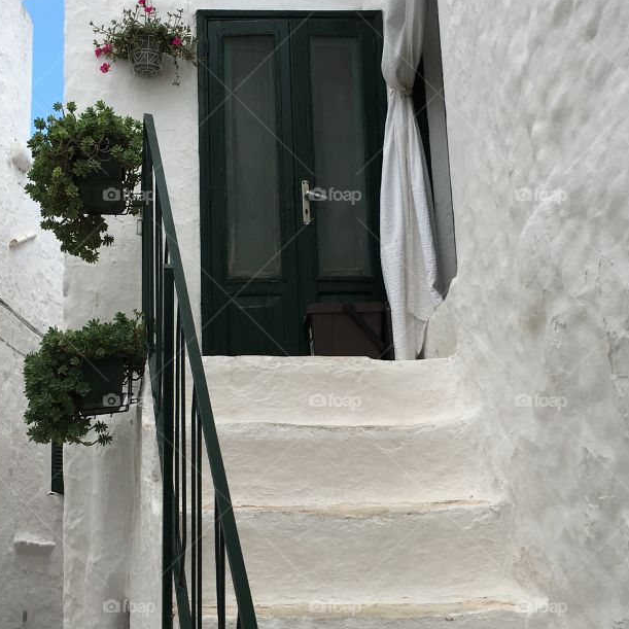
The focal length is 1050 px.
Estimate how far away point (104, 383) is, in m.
4.207
